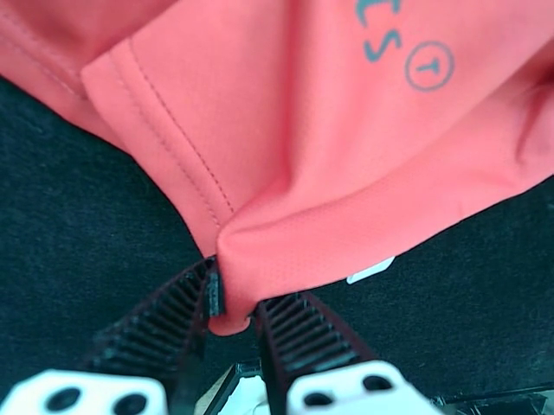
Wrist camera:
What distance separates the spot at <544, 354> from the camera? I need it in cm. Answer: 18.1 centimetres
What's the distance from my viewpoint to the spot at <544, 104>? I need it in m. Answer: 0.135 metres
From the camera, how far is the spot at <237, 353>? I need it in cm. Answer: 17.9 centimetres
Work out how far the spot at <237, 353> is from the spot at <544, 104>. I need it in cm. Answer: 15.5 centimetres
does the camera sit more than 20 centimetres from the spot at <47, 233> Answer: Nope
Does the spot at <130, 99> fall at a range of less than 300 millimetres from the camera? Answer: Yep
